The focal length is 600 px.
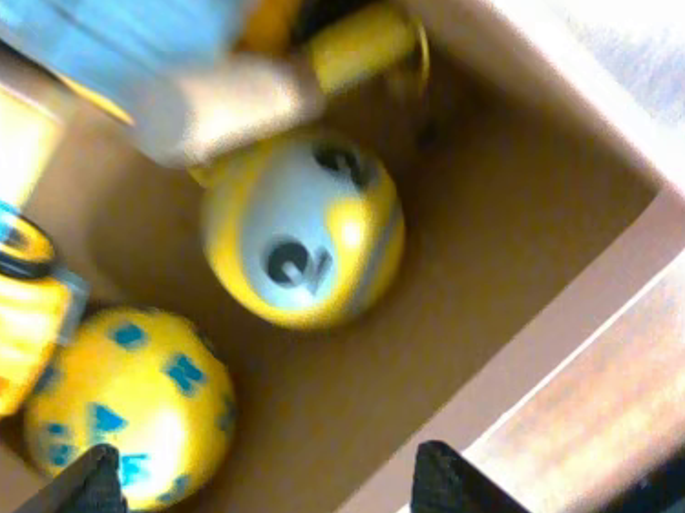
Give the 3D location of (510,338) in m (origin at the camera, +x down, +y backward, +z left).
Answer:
(0.018, -0.132, -0.036)

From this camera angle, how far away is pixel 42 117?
0.414ft

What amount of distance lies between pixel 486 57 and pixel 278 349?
117 millimetres

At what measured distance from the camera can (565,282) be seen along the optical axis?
0.421 ft

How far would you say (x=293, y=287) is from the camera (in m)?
0.16

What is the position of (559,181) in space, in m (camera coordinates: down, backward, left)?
(-0.017, -0.145, -0.050)

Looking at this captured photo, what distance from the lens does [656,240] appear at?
4.78 inches

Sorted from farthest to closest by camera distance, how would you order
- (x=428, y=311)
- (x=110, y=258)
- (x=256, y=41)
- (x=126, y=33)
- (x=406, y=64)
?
1. (x=110, y=258)
2. (x=406, y=64)
3. (x=428, y=311)
4. (x=256, y=41)
5. (x=126, y=33)

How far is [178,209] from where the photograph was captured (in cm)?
19.8

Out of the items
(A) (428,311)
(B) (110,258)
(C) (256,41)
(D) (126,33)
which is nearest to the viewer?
(D) (126,33)

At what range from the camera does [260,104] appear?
0.12 m

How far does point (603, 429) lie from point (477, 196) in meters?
0.21

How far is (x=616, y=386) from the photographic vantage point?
0.30 metres

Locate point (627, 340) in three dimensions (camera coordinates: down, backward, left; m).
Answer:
(0.039, -0.287, -0.129)

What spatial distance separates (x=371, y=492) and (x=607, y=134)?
0.304 ft

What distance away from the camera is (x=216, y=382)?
186 millimetres

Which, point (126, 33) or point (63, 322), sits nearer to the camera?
point (126, 33)

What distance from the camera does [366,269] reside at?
163 millimetres

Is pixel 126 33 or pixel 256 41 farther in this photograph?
pixel 256 41

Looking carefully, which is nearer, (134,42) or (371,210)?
(134,42)

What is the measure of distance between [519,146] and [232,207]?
78 millimetres

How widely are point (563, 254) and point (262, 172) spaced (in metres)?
0.08

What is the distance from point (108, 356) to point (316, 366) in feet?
0.21
